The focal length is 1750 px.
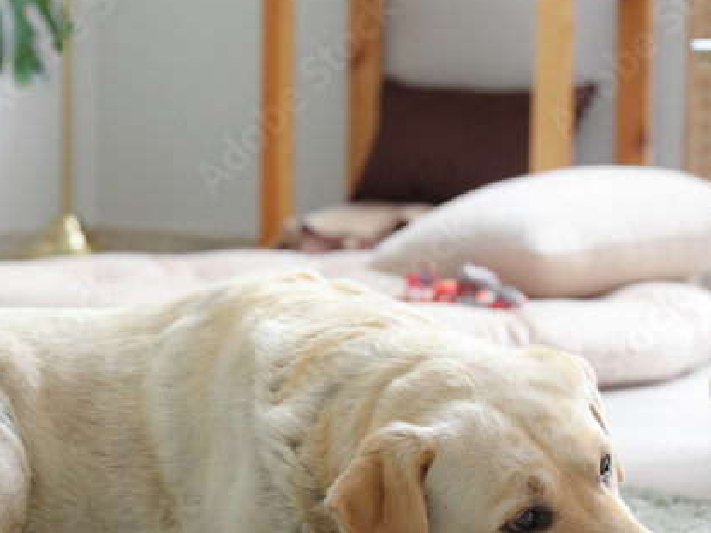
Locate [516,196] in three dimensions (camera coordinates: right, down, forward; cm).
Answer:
(34, -15, 382)

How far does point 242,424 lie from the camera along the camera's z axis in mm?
1825

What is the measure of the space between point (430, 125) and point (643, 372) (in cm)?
174

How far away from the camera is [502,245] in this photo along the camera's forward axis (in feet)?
12.1

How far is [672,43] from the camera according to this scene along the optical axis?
201 inches

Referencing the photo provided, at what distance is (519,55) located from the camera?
5.36m

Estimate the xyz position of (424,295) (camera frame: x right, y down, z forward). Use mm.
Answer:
(137, 59, 3561)

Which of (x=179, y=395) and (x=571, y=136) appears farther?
(x=571, y=136)

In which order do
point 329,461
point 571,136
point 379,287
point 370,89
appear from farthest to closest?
point 370,89
point 571,136
point 379,287
point 329,461

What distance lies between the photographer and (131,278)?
3759mm

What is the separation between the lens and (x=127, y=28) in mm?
5989

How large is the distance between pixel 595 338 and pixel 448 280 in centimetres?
39

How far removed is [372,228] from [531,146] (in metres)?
0.48

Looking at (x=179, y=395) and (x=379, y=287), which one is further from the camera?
(x=379, y=287)

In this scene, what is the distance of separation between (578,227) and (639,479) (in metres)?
1.04

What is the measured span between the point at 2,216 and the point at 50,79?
50 cm

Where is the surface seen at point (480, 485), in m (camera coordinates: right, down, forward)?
(0.12, 0.20, 1.64)

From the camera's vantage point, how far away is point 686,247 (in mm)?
3950

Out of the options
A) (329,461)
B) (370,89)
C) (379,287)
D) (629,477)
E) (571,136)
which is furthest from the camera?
(370,89)

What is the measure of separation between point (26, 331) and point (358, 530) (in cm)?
58

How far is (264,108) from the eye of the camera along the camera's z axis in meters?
5.14

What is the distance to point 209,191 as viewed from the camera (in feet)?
19.3

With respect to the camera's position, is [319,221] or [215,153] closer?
[319,221]
